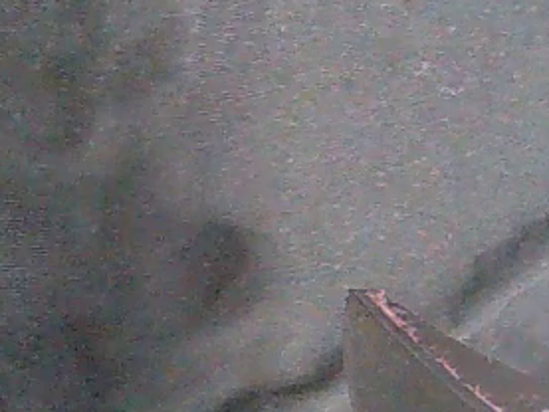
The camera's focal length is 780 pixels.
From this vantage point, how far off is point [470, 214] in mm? The depth is 205 millimetres.
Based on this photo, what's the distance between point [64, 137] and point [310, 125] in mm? Estimated: 53 millimetres.
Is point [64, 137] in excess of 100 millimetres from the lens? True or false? True.
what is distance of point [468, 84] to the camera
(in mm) That's 185 millimetres.
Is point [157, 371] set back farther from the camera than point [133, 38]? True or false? True.
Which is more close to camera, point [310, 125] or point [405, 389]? Going with point [405, 389].
